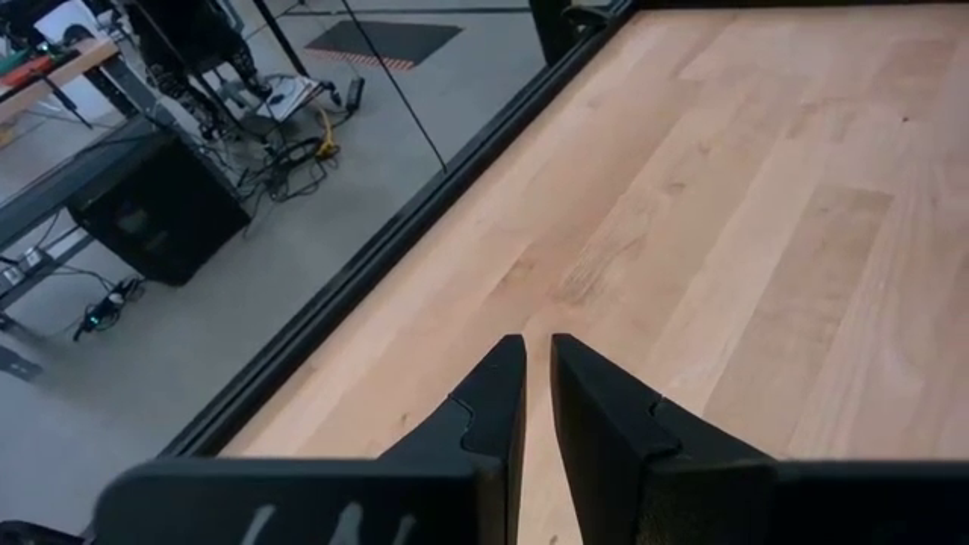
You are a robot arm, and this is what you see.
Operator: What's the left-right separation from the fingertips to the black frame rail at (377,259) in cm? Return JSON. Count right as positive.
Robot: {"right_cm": -11.8}
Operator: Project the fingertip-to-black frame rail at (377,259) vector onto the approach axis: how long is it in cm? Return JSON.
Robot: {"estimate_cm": 35.1}
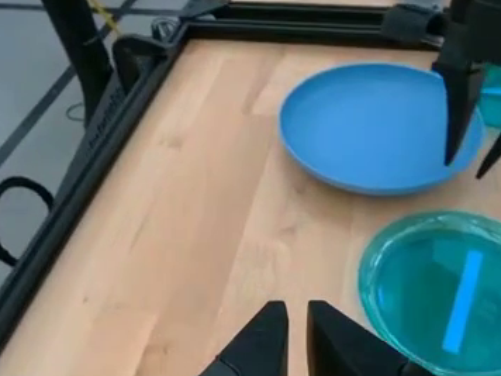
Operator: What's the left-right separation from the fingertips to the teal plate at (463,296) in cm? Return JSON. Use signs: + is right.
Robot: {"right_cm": 15.3}
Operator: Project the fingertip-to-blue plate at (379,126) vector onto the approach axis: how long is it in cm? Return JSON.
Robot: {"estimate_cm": 40.2}
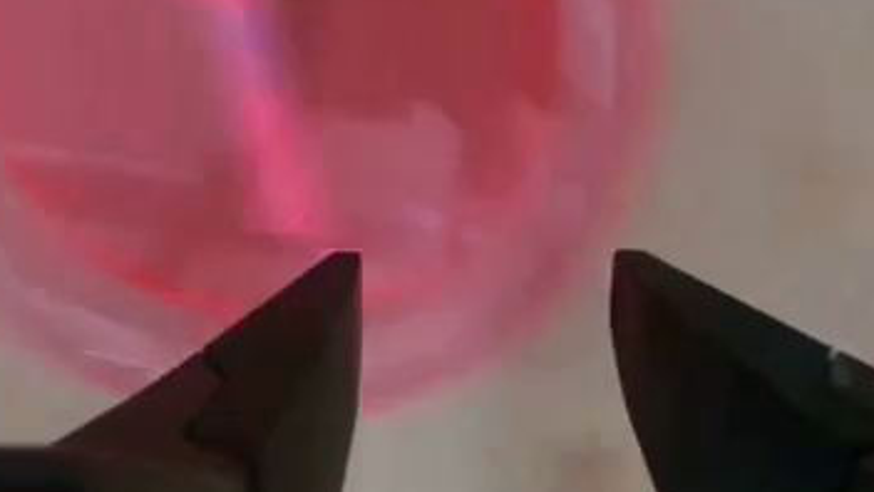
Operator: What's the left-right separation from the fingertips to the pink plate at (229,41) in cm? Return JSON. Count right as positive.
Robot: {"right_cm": -4.8}
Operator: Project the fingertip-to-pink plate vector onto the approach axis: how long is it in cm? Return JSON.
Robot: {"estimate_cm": 7.3}
